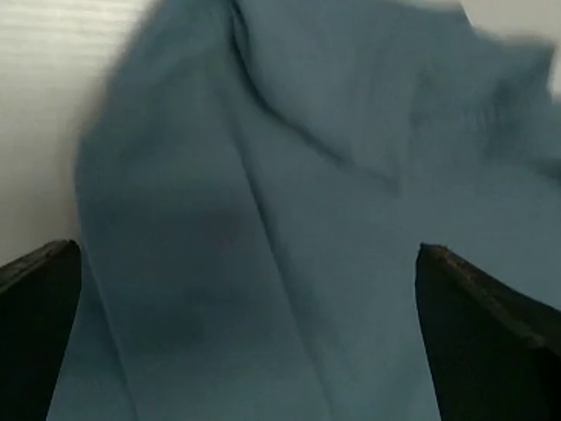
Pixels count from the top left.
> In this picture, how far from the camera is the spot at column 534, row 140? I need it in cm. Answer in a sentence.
The camera sees the spot at column 534, row 140 at a depth of 28.5 centimetres.
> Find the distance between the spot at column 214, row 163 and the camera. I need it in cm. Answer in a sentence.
From the viewpoint of this photo, the spot at column 214, row 163 is 24.7 centimetres away.
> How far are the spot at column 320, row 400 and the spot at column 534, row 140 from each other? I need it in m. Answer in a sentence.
A string stretched from the spot at column 320, row 400 to the spot at column 534, row 140 would measure 0.158 metres.
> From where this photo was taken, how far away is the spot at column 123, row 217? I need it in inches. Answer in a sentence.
From where the picture was taken, the spot at column 123, row 217 is about 9.5 inches away.
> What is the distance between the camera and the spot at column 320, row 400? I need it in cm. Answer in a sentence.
Along the camera's viewing axis, the spot at column 320, row 400 is 28.4 centimetres out.
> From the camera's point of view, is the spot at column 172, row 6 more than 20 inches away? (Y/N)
N
